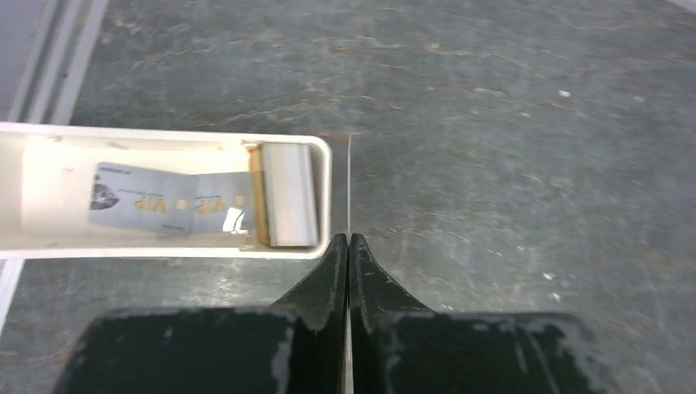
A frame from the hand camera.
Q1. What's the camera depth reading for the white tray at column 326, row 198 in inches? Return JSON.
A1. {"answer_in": 11.8}

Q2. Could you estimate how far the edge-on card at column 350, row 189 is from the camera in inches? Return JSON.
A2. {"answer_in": 13.8}

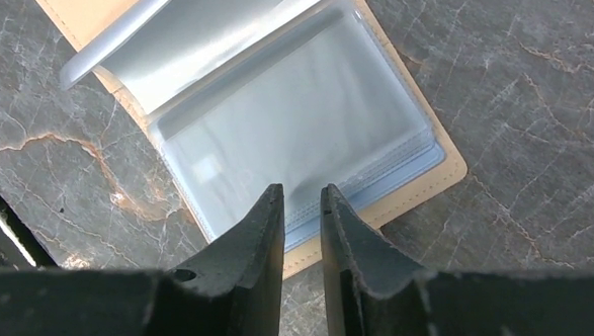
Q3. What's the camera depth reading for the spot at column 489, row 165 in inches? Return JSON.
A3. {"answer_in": 6.4}

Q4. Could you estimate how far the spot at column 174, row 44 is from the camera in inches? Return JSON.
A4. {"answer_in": 6.8}

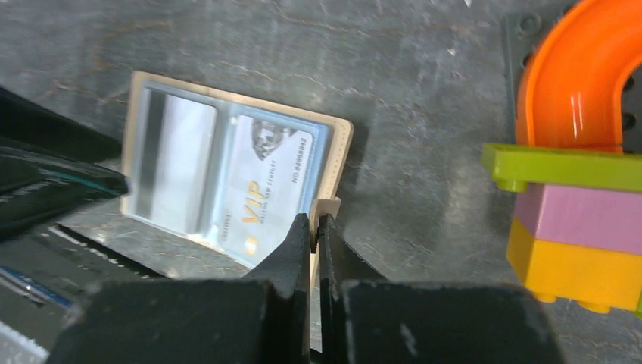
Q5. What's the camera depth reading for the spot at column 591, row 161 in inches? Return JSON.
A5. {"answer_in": 4.0}

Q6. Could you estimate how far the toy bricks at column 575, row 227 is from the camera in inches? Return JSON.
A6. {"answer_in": 4.1}

